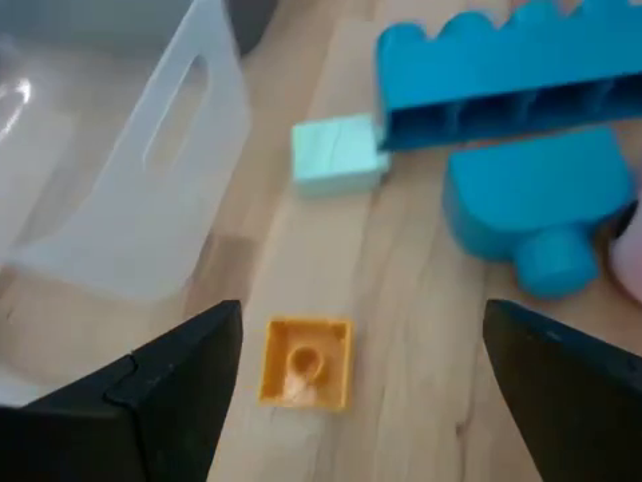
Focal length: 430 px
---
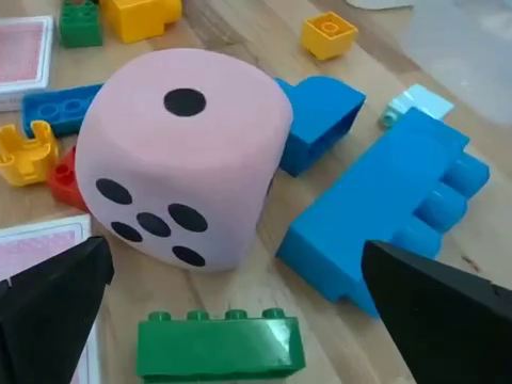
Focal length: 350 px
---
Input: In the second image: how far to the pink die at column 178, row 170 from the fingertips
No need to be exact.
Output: 37 mm
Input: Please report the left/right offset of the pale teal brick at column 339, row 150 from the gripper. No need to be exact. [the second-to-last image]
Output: 6 mm to the left
